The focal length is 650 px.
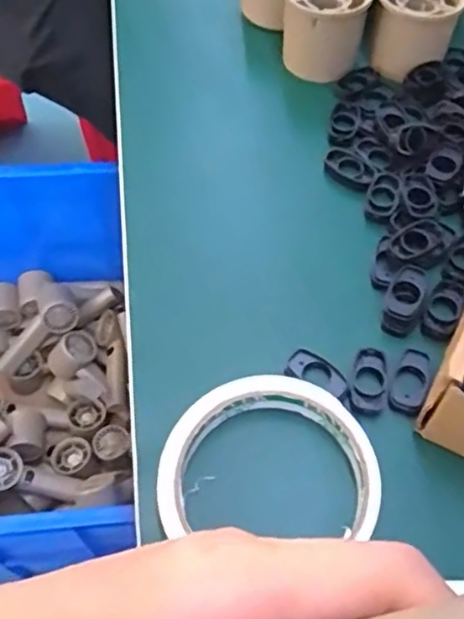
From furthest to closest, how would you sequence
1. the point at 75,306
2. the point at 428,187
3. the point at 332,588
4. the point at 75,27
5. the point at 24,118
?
the point at 24,118 > the point at 75,306 > the point at 75,27 > the point at 428,187 > the point at 332,588

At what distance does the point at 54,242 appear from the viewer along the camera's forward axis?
3.252ft

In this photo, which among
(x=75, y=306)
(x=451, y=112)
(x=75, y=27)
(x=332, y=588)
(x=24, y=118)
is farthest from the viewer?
(x=24, y=118)

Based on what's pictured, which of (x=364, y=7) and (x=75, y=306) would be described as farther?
(x=75, y=306)

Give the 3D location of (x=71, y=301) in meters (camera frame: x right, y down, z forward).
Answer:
(-0.235, -0.011, 0.966)

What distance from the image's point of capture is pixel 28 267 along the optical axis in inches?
40.33

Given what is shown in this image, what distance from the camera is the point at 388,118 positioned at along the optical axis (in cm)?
39.0

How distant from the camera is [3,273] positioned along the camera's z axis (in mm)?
1032

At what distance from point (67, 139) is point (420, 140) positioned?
1.133m

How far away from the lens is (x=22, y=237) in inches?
38.61

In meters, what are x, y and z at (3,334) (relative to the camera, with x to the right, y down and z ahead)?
(-0.360, 0.040, 1.048)

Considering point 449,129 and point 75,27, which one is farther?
point 75,27

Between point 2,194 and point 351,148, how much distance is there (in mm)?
654

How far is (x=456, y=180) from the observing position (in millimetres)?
366

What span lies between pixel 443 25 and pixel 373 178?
0.116 metres

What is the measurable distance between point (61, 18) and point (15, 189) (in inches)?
9.53

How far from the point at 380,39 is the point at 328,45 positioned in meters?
0.034

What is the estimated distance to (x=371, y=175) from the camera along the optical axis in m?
0.374

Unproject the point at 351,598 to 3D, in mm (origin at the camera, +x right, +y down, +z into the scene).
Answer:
(24, 58, 130)

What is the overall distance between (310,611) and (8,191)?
865 millimetres

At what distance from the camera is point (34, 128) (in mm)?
1363

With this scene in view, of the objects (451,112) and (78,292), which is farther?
(78,292)

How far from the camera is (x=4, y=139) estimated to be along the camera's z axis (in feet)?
4.451
